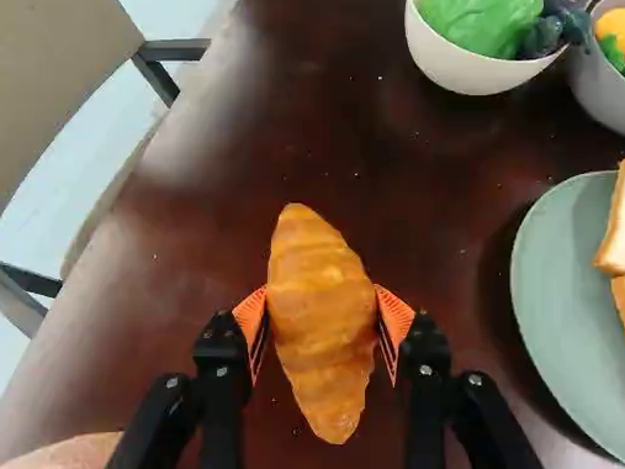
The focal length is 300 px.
**Question:** Which sits in front relative to the camera, the green plate or the croissant near (319, 289)?
A: the green plate B: the croissant
**Answer:** B

**Question:** How long is the croissant near (319, 289) please?
A: 310 mm B: 197 mm C: 126 mm D: 80 mm
**Answer:** C

**Question:** I'd like to know the width of the croissant near (319, 289).
A: 92 mm B: 238 mm C: 148 mm D: 57 mm
**Answer:** D

